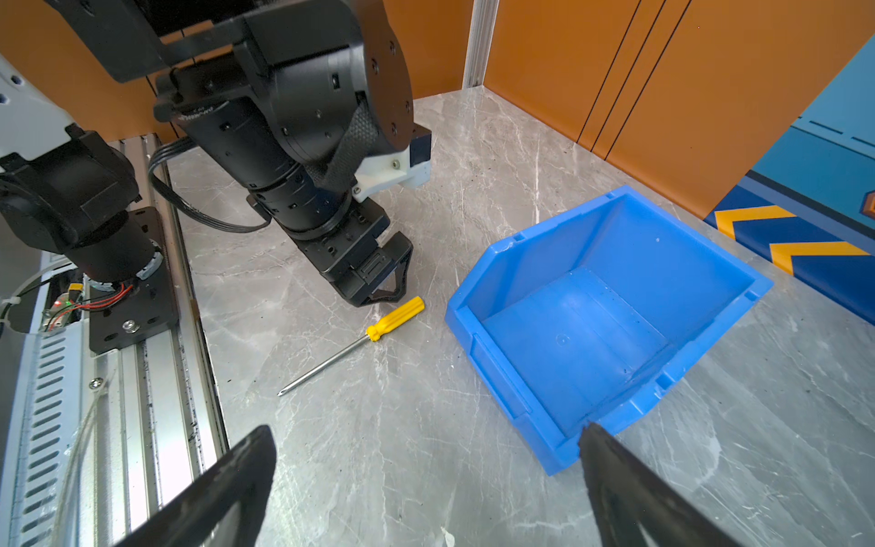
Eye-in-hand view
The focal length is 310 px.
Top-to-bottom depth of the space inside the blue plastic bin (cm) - 11 centimetres
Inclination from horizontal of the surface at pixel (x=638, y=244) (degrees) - 87°
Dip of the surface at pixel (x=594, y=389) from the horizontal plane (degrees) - 2°
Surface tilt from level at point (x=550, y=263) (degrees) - 90°
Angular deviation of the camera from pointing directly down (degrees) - 41°
